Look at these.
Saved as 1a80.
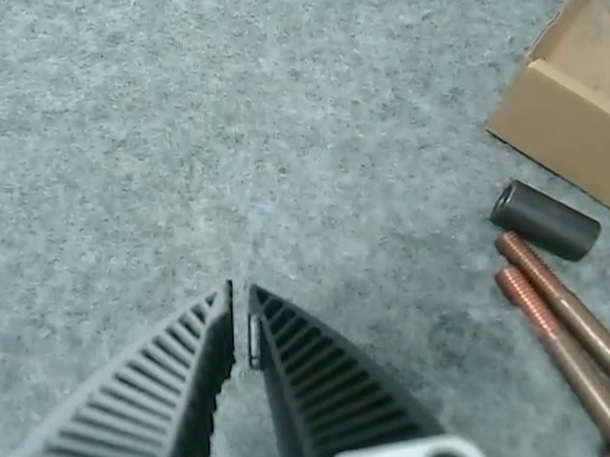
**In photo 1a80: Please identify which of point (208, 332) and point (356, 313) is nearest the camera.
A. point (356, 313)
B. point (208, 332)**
B

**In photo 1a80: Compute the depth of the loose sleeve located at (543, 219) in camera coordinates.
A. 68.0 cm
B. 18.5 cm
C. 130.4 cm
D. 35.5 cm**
B

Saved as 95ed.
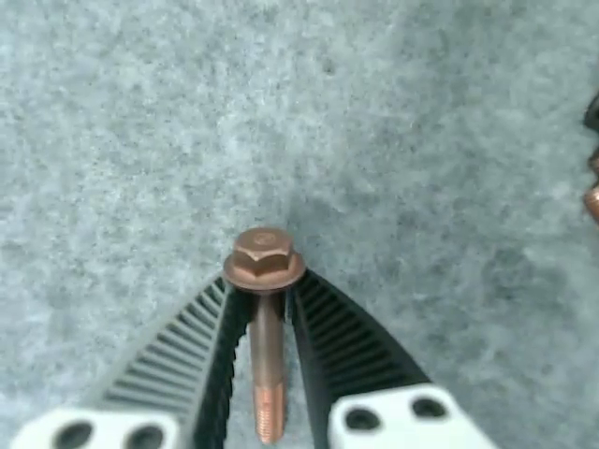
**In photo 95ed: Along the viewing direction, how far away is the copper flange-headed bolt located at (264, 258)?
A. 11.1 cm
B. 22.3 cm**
A

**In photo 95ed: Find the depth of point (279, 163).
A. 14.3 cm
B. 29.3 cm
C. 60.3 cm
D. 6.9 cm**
A

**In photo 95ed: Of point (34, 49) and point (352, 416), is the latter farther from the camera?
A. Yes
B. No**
B

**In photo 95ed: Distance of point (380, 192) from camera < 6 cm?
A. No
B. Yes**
A

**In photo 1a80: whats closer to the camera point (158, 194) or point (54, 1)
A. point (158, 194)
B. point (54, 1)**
A

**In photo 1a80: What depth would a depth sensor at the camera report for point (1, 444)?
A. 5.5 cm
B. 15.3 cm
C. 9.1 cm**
B

